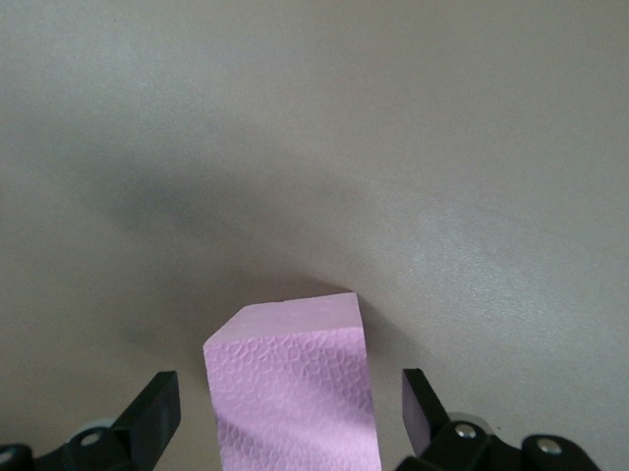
i need the depth for the pink block at <295, 388>
A: 208 mm
B: 83 mm
C: 329 mm
D: 132 mm
Answer: D
Does the camera see the point at <407, 258> from a shorter distance than the point at <220, 394>?
A: Yes
B: No
Answer: B
How far away does the point at <517, 170> sit from the point where this was shot?
A: 184 mm
B: 108 mm
Answer: A
Estimate how far from the lens the point at <42, 48> is.
A: 137 mm
B: 193 mm
C: 97 mm
Answer: B
What's the range from the camera to the point at <595, 397>?
A: 373 mm
B: 740 mm
C: 188 mm
D: 1468 mm
Answer: C
Is the gap between the camera and the point at <258, 217> smaller than 500 mm?
A: No
B: Yes
Answer: B
Between the point at <258, 217> and the pink block at <295, 388>, how far is it?
A: 55 mm
B: 89 mm
Answer: B
What is the distance between the camera and the point at <96, 231>?
A: 704 mm
B: 1332 mm
C: 372 mm
D: 197 mm
Answer: D
